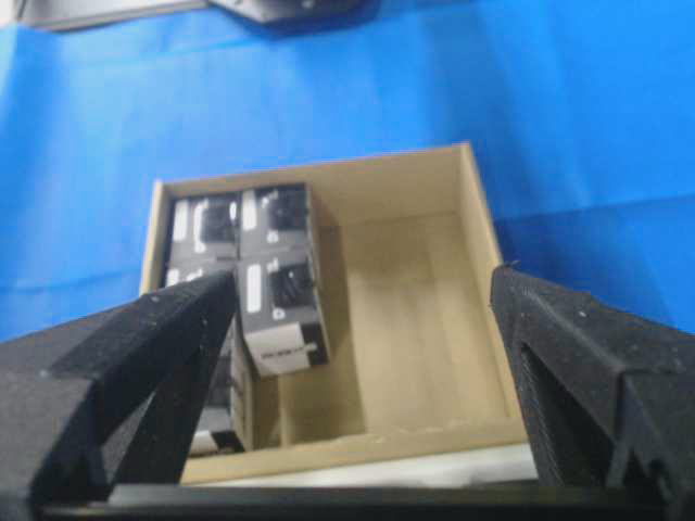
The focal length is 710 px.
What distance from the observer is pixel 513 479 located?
347 mm

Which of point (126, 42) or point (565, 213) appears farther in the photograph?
point (126, 42)

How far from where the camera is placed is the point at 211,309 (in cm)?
13.8

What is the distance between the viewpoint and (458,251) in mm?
502

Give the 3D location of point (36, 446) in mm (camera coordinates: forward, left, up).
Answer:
(79, 35, -20)

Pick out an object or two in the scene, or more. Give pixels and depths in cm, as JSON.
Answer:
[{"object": "carton", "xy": [418, 327], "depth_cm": 46.9}]

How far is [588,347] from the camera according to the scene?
0.10 meters

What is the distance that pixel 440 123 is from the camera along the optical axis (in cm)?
56.0

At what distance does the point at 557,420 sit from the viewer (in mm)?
123

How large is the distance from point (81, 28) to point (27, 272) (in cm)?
27.4

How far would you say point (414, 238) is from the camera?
513 mm

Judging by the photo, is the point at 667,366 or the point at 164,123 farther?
the point at 164,123

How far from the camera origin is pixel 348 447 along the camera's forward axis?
1.195ft

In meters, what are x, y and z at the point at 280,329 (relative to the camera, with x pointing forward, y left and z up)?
(0.417, 0.037, -0.035)

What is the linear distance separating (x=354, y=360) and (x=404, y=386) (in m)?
0.04

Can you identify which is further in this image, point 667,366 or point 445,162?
point 445,162

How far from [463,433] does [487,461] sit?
0.059ft

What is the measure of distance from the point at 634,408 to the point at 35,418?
0.07 m
